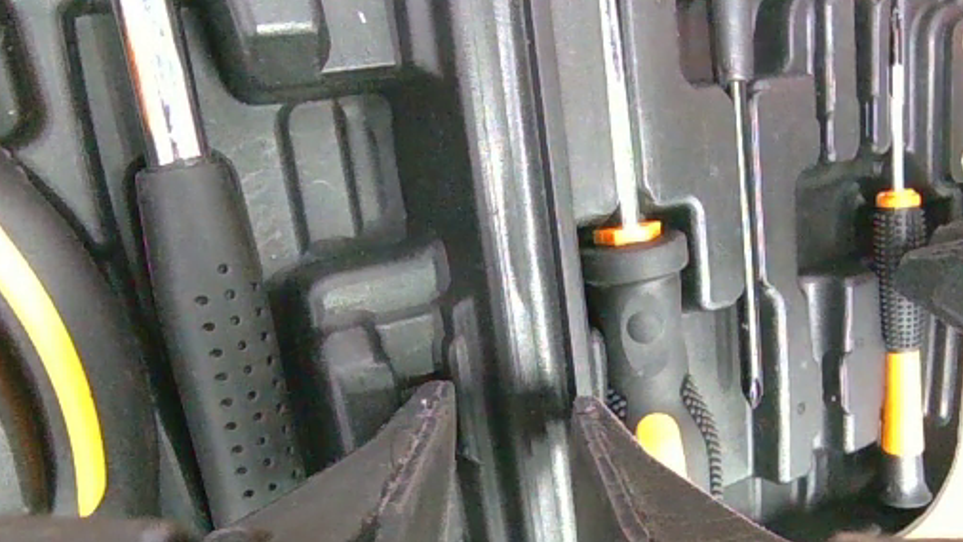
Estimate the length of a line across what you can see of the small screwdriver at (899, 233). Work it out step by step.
True size ≈ 14.4 cm
Edges: (895, 8), (905, 508)
Size in the image = sqrt((905 - 895)^2 + (508 - 8)^2) = 500 px
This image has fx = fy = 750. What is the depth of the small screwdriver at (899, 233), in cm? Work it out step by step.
Depth = focal length * true size / size in the image = 750 * 14.4 / 500 = 21.6 cm
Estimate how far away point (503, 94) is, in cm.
13.4
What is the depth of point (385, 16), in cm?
12.9
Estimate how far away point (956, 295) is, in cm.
18.8
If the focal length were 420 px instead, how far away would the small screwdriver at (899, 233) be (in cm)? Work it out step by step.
Depth = focal length * true size / size in the image = 420 * 14.4 / 500 = 12.1 cm
